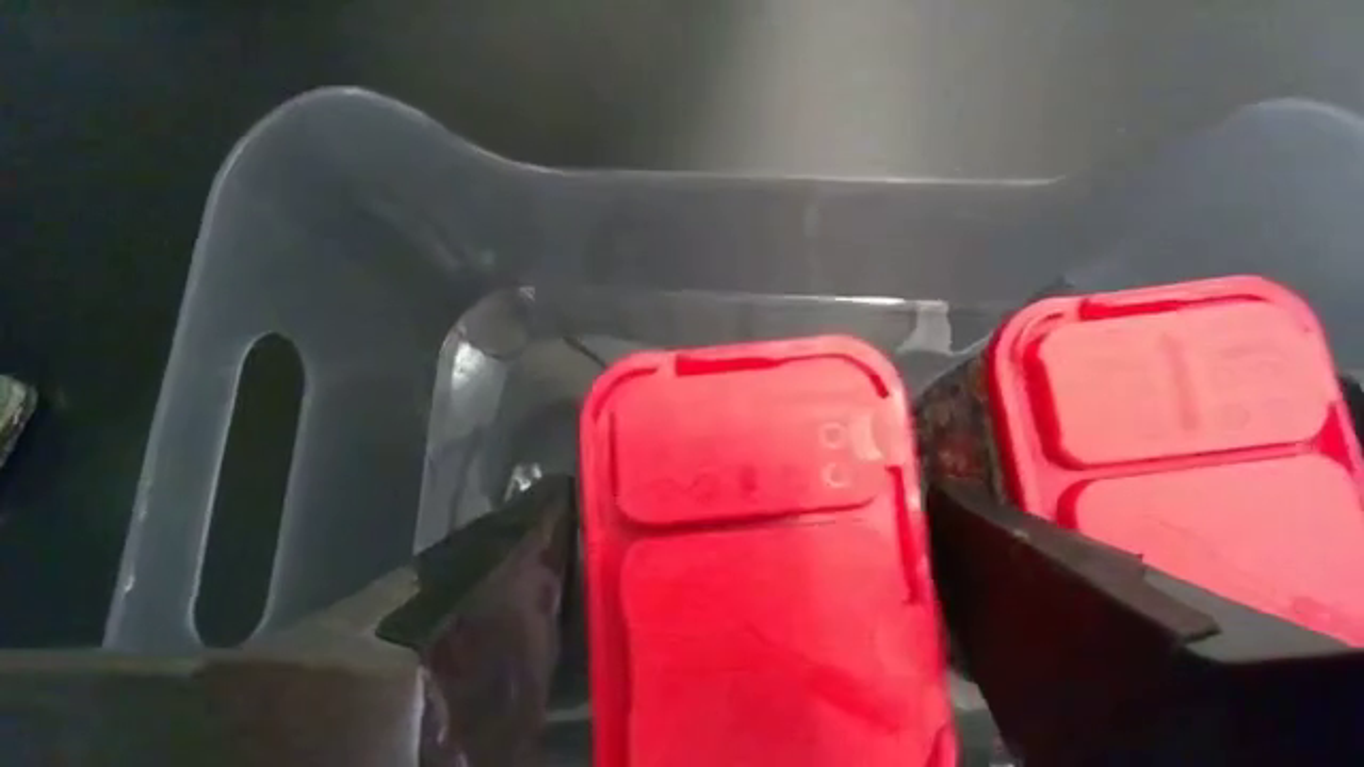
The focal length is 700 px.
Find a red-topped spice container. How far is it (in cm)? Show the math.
Pixel: (759, 531)
Endpoints: (585, 565), (928, 549)
Apparent span = √((928 − 585)² + (565 − 549)²) = 343 px
True span ≈ 4.5 cm
Depth = focal length × true span / apparent span = 700 × 4.5 / 343 = 9.2 cm
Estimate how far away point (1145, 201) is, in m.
0.14
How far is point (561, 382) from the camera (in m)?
0.20
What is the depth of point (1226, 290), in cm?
10.1
